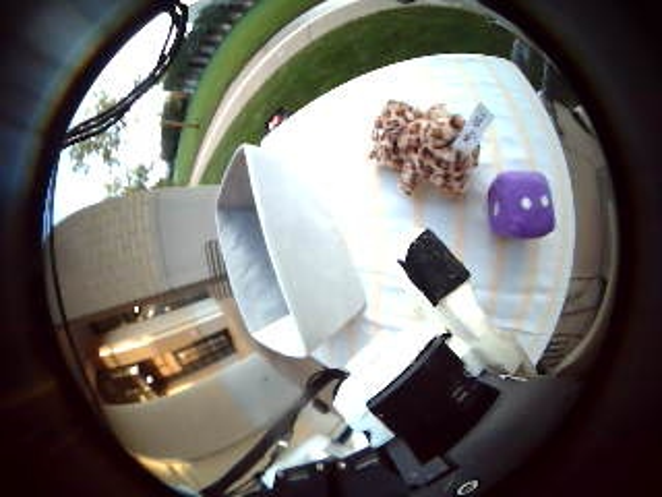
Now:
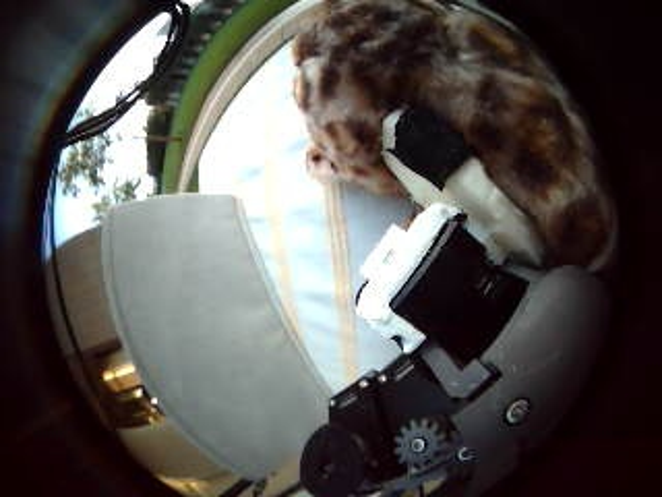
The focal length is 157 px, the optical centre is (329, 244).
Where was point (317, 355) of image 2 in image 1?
[357, 249]
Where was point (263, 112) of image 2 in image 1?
[339, 122]
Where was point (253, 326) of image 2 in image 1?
[327, 225]
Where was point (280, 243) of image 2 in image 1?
[345, 185]
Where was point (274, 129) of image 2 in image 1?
[346, 132]
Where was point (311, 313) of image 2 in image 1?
[359, 219]
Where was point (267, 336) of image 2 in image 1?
[333, 233]
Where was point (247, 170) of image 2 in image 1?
[325, 150]
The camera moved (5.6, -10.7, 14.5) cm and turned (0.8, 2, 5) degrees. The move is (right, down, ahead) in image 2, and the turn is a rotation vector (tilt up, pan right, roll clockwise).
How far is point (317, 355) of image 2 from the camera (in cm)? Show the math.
Same point in image 1: (357, 249)
Lens distortion: too large to triangulate
Estimated depth ~ 14.5 cm
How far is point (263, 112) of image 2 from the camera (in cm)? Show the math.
Same point in image 1: (339, 122)
Lens distortion: too large to triangulate
Estimated depth ~ 12.2 cm
